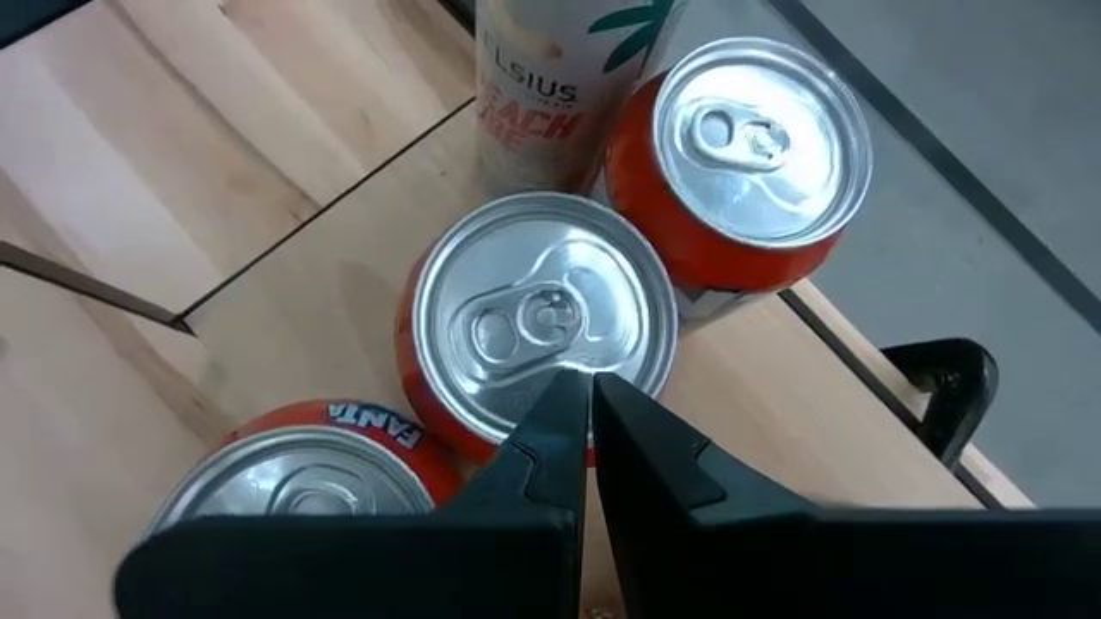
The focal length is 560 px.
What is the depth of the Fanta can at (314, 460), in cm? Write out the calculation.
Actual size ~ 4.5 cm
Endpoints: (193, 470), (445, 450)
Size in pixels = sqrt((445 - 193)**2 + (470 - 450)**2) = 253 px
Distance from the camera = focal length * actual size / size in pixels = 560 * 4.5 / 253 = 10.0 cm
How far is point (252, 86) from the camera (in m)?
0.293
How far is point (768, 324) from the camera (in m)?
0.250
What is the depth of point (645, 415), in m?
0.084
